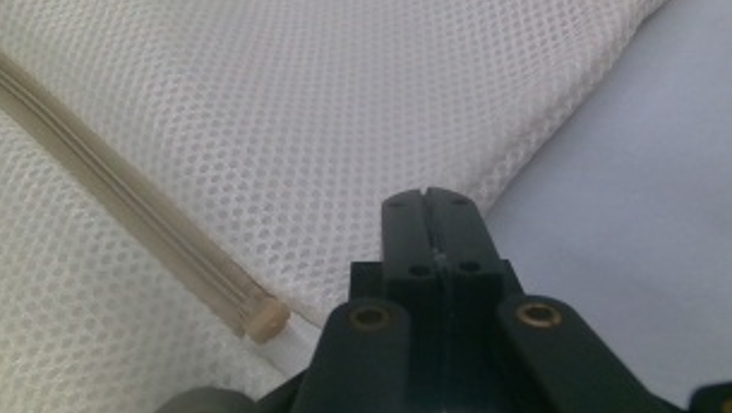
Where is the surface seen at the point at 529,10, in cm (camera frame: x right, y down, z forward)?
(6.2, -7.5, 19.6)

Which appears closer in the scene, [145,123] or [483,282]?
[483,282]

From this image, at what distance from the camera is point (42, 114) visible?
0.579ft

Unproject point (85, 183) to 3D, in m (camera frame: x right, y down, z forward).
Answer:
(-0.082, -0.007, 0.154)

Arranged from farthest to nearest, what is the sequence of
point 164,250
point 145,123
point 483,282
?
1. point 145,123
2. point 164,250
3. point 483,282

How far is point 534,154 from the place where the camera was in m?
0.170

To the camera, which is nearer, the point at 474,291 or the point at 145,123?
the point at 474,291

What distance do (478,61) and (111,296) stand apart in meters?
0.141

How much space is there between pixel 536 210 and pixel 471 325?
0.091 meters

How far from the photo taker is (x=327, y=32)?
0.677 ft

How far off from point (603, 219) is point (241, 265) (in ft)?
0.348

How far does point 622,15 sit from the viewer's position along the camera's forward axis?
0.189 metres

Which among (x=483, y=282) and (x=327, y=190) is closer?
(x=483, y=282)

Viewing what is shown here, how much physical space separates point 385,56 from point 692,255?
4.82 inches

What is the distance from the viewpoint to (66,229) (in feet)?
0.471

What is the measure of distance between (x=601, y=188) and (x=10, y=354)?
16.5 centimetres

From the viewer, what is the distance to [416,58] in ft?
0.637

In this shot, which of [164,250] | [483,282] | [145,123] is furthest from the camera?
[145,123]

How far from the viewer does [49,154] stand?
16.7cm

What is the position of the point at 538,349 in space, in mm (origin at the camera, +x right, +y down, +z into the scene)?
(21, 17, 63)

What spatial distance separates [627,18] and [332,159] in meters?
0.122

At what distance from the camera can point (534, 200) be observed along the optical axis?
16.2cm

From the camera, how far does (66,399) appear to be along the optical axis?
0.110m
